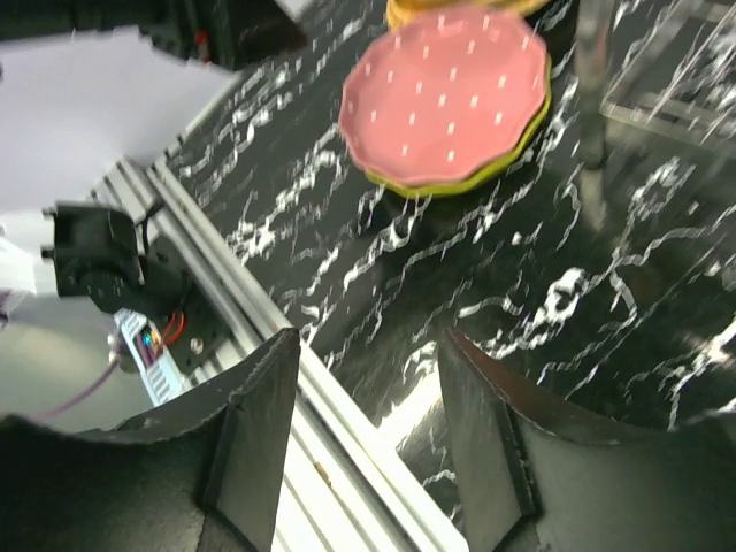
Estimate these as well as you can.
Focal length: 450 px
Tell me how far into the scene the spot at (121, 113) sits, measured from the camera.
656 mm.
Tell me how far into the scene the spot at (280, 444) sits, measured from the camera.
116 mm.
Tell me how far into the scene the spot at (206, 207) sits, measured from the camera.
563 mm.
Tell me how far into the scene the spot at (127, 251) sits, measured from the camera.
418 mm.
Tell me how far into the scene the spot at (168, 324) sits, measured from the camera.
499 mm.
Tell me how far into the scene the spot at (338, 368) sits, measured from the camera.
404 mm.
